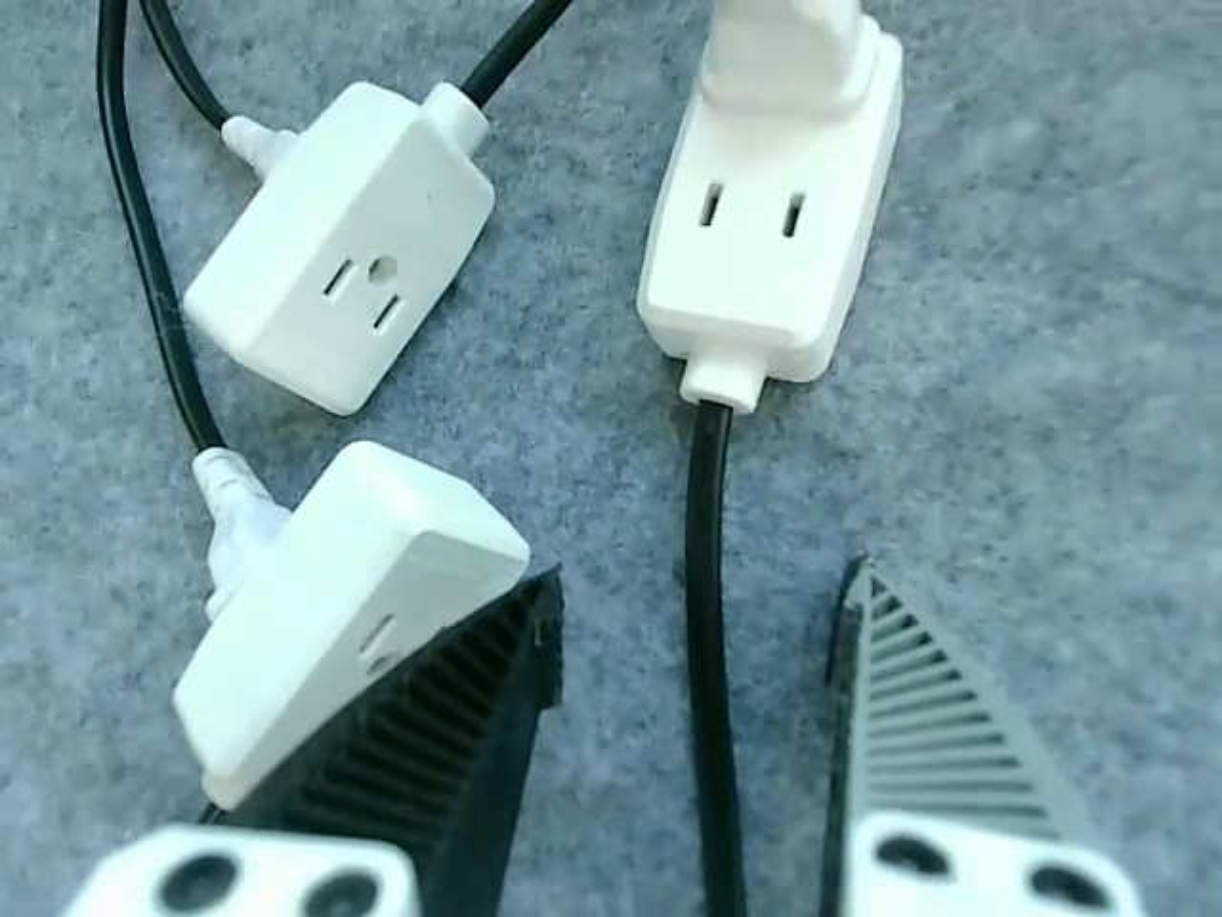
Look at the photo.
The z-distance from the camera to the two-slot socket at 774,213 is 13.6 cm.
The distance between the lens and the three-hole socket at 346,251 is 15.3 cm.
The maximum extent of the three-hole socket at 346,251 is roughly 6.4 cm.
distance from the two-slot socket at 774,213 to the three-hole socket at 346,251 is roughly 7.5 cm
